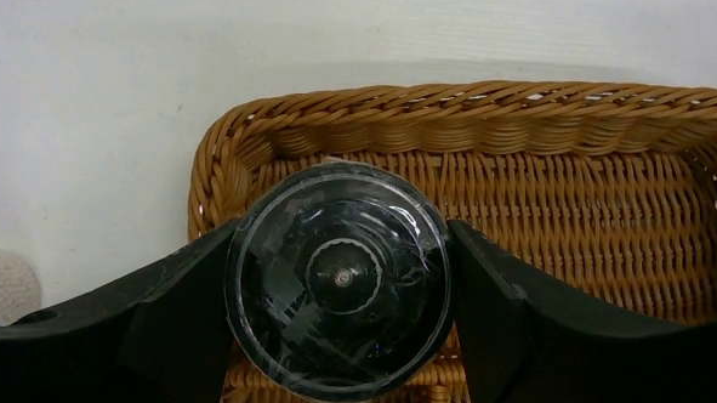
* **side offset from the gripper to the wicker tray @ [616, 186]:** right by 6 inches
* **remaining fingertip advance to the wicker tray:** 3 inches
